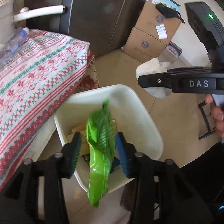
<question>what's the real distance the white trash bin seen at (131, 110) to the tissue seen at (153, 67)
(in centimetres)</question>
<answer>My estimate is 18.9 centimetres.</answer>
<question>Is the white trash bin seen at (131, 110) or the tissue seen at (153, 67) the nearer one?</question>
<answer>The tissue is nearer.</answer>
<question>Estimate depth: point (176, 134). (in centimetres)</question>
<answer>I'd estimate 66.7 centimetres.</answer>
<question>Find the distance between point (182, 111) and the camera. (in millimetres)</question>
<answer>Point (182, 111) sits about 831 millimetres away.</answer>
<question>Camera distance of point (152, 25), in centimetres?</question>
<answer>Close to 61.1 centimetres.</answer>
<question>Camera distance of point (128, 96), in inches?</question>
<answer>That's 12.2 inches.</answer>
